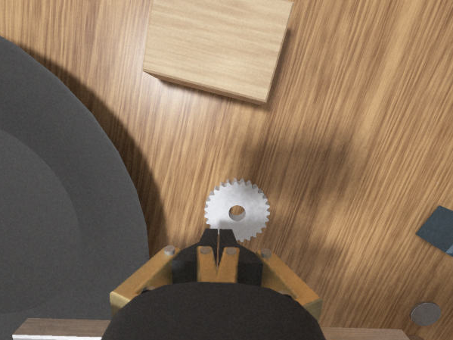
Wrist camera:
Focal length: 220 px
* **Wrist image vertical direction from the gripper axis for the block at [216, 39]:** Up.
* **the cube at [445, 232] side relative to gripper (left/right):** Right.
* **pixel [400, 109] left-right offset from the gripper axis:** 107 mm to the right.
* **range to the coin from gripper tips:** 169 mm.
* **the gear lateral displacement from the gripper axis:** 15 mm to the right.
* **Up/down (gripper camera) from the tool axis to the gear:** Up.
